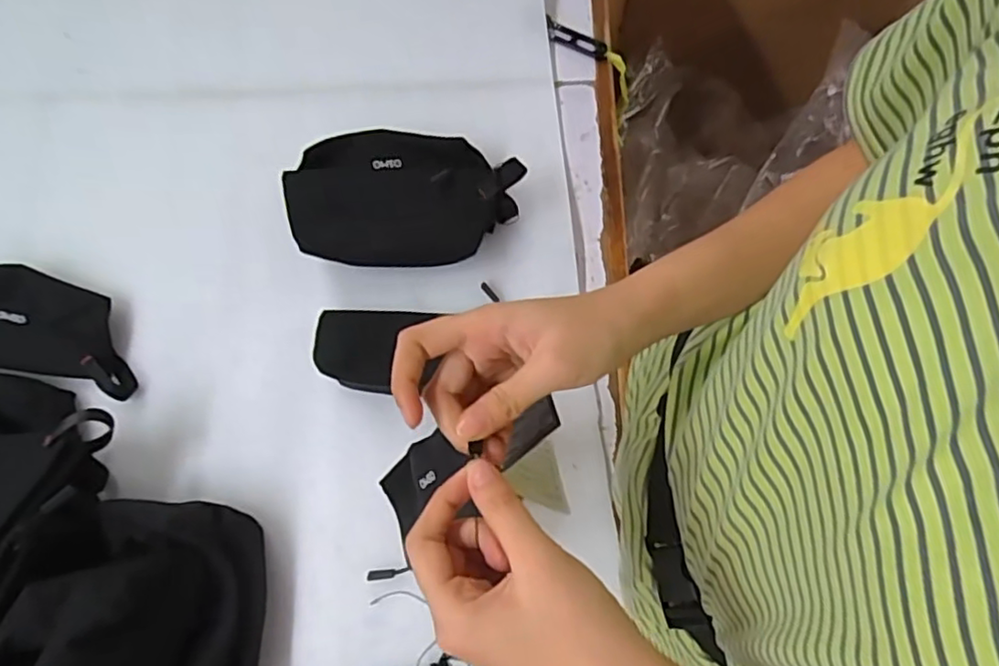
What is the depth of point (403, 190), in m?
0.56
